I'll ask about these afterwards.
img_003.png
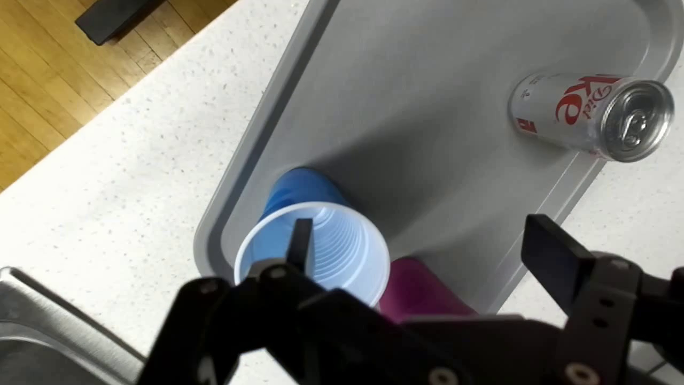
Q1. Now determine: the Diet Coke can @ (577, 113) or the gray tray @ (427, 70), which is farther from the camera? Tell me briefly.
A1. The gray tray is the farther one.

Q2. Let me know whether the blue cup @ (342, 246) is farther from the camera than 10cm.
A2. Yes

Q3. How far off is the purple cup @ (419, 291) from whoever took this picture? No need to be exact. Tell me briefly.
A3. The depth is 32cm.

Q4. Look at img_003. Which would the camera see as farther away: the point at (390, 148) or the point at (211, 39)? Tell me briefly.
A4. It would be the point at (390, 148).

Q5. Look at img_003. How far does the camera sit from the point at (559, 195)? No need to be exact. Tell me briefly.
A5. Roughly 38cm from the viewpoint.

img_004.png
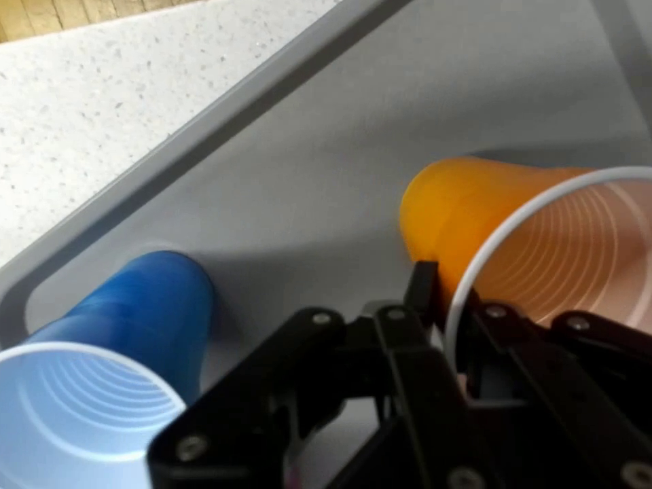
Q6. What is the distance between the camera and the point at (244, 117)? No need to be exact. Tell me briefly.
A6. 26cm.

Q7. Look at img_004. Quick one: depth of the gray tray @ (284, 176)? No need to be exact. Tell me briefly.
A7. 28cm, roughly.

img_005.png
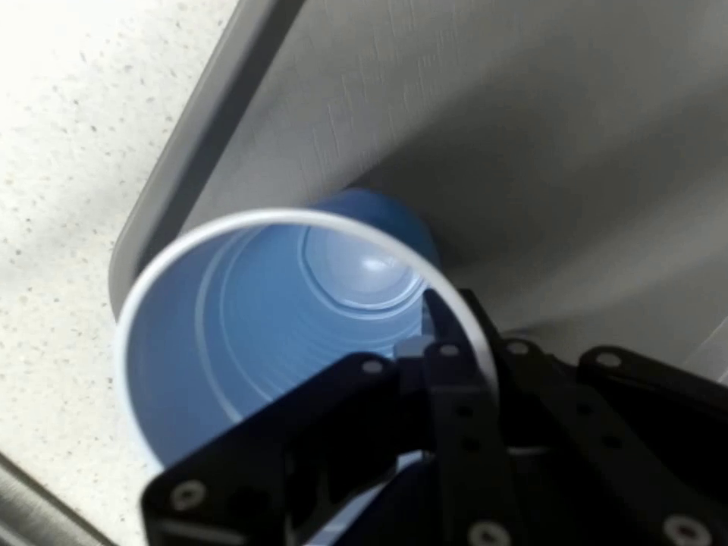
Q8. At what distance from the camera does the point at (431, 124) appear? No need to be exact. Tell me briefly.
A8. Somewhere near 24cm.

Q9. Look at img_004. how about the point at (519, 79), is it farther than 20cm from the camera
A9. Yes

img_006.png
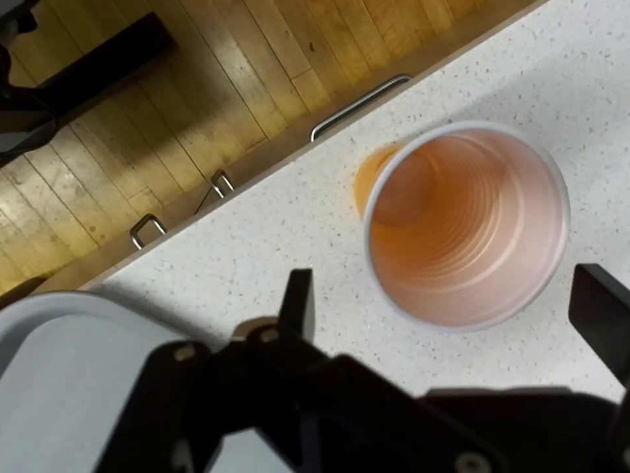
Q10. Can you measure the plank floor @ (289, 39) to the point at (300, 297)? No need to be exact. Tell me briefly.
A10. Roughly 107cm in a straight line.

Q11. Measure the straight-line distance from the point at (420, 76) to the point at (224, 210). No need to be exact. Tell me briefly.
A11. 15cm

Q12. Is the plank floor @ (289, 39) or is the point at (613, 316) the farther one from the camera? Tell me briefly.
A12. Farther: the plank floor @ (289, 39)

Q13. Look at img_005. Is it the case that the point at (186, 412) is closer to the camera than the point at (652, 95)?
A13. Yes

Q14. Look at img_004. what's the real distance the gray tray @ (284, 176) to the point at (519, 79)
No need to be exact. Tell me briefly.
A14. About 14cm, straight-line.

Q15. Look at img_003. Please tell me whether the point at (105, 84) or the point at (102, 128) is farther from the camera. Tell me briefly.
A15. The point at (105, 84) is deeper.

